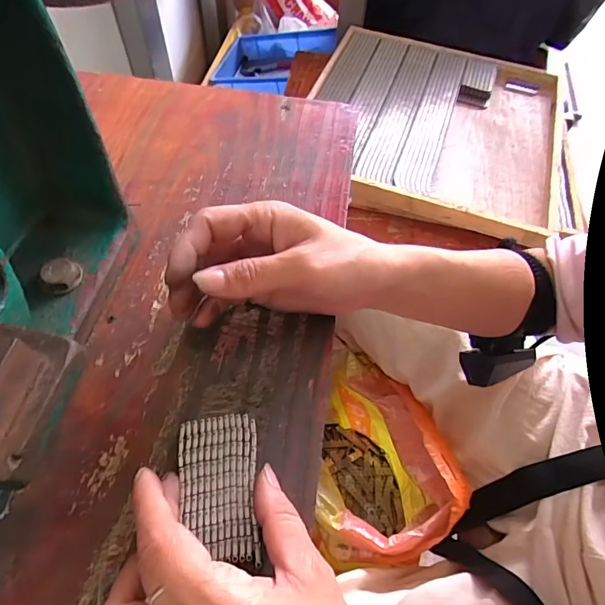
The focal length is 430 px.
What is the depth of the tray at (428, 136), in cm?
66.9
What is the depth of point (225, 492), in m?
0.208
